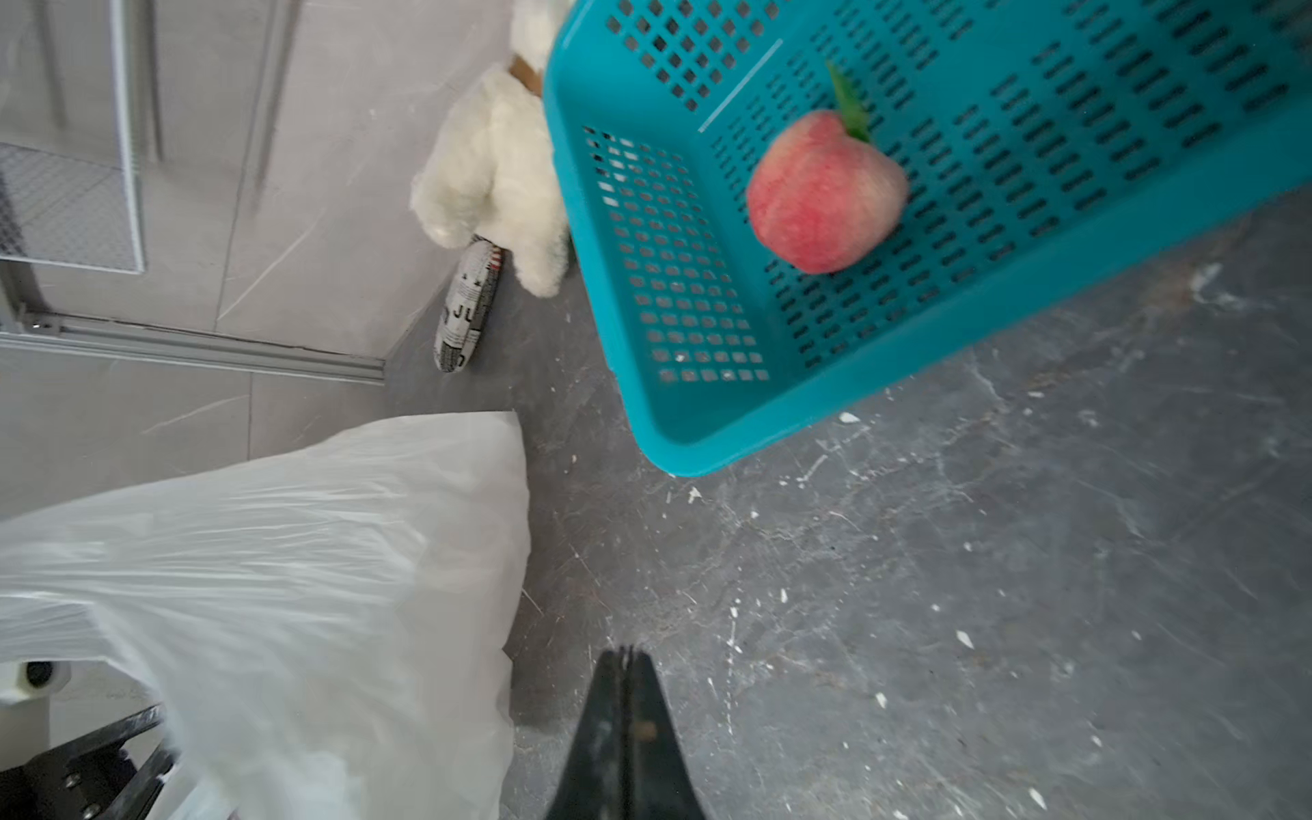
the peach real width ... 6.4 centimetres
